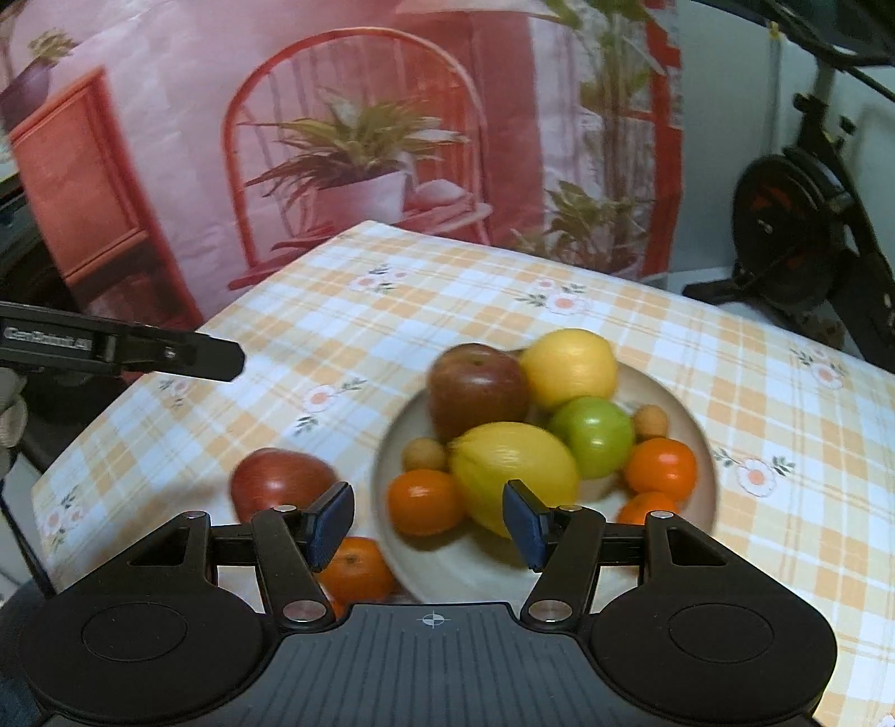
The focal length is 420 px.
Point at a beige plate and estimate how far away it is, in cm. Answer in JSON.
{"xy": [701, 441], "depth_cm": 20.4}
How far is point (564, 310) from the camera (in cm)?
35.8
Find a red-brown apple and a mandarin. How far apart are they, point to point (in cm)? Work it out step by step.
Red-brown apple: pixel (479, 391), depth ≈ 21.7 cm
Mandarin: pixel (358, 570), depth ≈ 18.4 cm
Gap in the image plane ≈ 10.4 cm
Depth gap = 21.7 - 18.4 = 3.3 cm
Distance = √(gap in the image plane² + depth gap²) = √(10.4² + 3.3²) = 10.9 cm
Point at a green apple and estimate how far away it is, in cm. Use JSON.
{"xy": [596, 433], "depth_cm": 20.2}
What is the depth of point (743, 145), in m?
0.910
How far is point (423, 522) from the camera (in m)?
0.201
